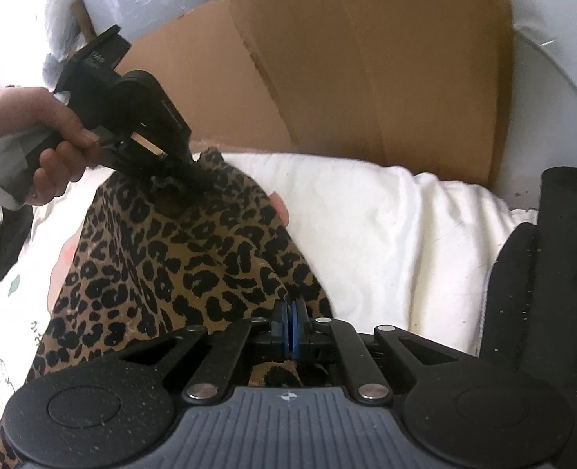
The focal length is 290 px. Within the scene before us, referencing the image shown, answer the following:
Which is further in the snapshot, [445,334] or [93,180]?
[93,180]

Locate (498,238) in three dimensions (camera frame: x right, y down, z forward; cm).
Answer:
(15.2, 0.2, 16.9)

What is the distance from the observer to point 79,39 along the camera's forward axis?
1.447ft

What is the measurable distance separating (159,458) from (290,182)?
10.30 inches

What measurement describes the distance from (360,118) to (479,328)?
206 mm

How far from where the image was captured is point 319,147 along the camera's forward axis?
1.030 feet

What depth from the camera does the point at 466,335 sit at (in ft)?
0.444

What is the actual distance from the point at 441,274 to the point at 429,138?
12.4 centimetres

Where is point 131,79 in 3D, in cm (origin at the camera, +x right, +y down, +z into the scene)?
(-10.9, -10.8, 15.9)

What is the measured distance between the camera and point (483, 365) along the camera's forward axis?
5.9 centimetres

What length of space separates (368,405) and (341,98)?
0.256 meters

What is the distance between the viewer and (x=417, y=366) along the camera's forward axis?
0.205 ft

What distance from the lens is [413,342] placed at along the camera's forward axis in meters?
0.075

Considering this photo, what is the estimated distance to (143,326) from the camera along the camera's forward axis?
191 mm

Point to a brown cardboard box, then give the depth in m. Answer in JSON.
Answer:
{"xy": [333, 82], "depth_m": 0.237}

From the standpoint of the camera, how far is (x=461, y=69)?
153mm

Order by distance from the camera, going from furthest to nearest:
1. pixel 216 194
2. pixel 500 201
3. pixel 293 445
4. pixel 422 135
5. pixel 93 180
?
1. pixel 93 180
2. pixel 216 194
3. pixel 422 135
4. pixel 500 201
5. pixel 293 445

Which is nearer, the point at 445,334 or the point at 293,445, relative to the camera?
the point at 293,445
